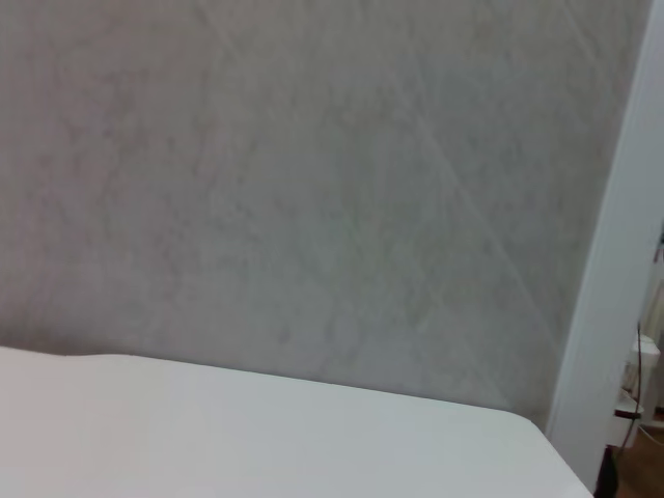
[request] Range to the white post located at (623,260) in cm? Use a full sentence.
[reply] The estimated depth of the white post located at (623,260) from the camera is 56.3 cm.
[request] How far do you reckon pixel (505,395) is from the white post located at (623,260) in cm? Use a full sentence.
[reply] The estimated distance from the white post located at (623,260) to pixel (505,395) is 16.6 cm.
[request] Distance of pixel (260,34) from the lens in cm? Use a full sentence.
[reply] Pixel (260,34) is at a depth of 53.3 cm.
[request] I want to know how far pixel (613,169) is from the camera. In cm, please. Use a full sentence.
[reply] Pixel (613,169) lies at roughly 55.3 cm from the camera.
[request] How far into the scene is pixel (194,297), counting from the camera in cm? Use a full sentence.
[reply] In this image, the depth of pixel (194,297) is roughly 59.4 cm.
[request] Find the distance between pixel (440,201) and pixel (613,169). In cm, please. Use a full sentence.
[reply] Measured in 3D, the distance from pixel (440,201) to pixel (613,169) is 15.1 cm.
